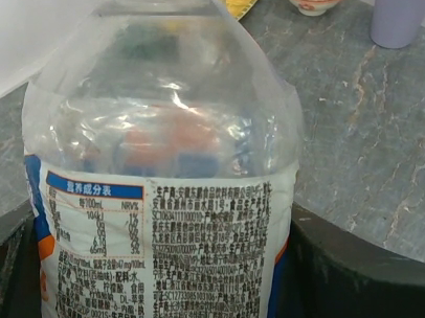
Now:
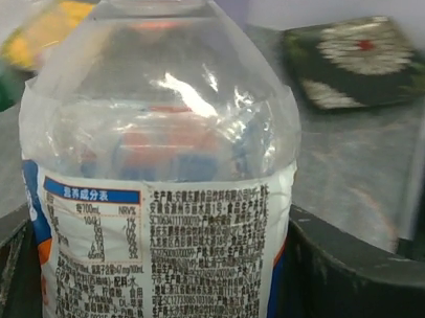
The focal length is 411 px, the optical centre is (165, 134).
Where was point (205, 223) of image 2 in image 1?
moved
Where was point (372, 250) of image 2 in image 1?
on the gripper
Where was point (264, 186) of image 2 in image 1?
moved
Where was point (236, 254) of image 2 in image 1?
moved
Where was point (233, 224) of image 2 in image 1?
moved
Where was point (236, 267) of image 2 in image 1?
moved
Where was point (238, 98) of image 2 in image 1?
moved
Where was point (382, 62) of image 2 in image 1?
out of view
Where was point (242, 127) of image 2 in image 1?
moved
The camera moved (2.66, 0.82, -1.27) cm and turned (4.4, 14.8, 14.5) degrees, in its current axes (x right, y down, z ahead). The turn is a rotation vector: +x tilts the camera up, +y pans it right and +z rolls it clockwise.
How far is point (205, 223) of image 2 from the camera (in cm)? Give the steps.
In image 1: it moved, so can't triangulate
Estimated depth ≈ 8.0 cm
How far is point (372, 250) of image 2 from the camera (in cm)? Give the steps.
In image 1: it moves with the camera, so can't triangulate
Estimated depth ≈ 8.3 cm
